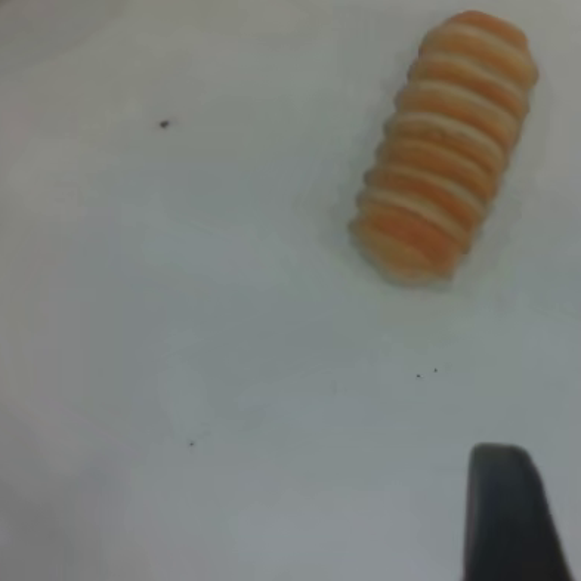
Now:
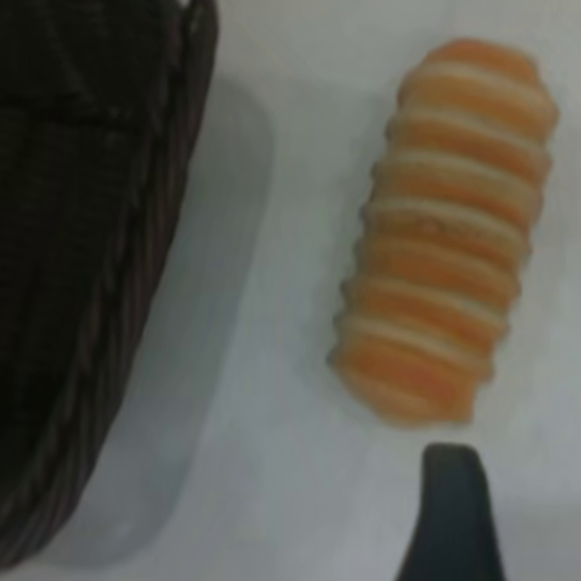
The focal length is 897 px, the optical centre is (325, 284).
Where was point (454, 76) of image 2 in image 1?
[466, 33]
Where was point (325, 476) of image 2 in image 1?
[335, 315]
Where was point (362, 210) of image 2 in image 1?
[385, 125]
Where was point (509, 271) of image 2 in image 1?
[491, 175]
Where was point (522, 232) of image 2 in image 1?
[503, 150]
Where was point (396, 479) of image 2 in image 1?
[389, 322]
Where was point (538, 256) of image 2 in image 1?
[513, 178]
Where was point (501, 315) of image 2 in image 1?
[482, 204]
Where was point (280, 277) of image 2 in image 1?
[316, 171]
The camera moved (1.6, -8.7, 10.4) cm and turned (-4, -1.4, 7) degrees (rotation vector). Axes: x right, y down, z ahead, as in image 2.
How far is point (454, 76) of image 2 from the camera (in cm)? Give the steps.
In image 1: (466, 33)
Lens distortion: small
Corrected for the turn = (466, 33) rotated by (4, 1.4, -7) degrees = (456, -54)
Shift in y = -54 − 76 = -130 px
Pixels from centre = -54 − 284 = -338 px
Depth = (focal length × move down − pixels from centre × move ahead) / shift = (897 × (-8.7) − (-338) × 10.4) / (-130) = (-7803.9 − (-3515.2)) / (-130) = -4288.7 / (-130) = 33.0 cm
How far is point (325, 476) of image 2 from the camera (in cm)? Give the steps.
In image 1: (335, 315)
Lens distortion: small
Corrected for the turn = (335, 315) rotated by (4, 1.4, -7) degrees = (357, 250)
Shift in y = 250 − 476 = -226 px
Pixels from centre = 250 − 284 = -34 px
Depth = (focal length × move down − pixels from centre × move ahead) / shift = (897 × (-8.7) − (-34) × 10.4) / (-226) = (-7803.9 − (-353.6)) / (-226) = -7450.3 / (-226) = 33.0 cm
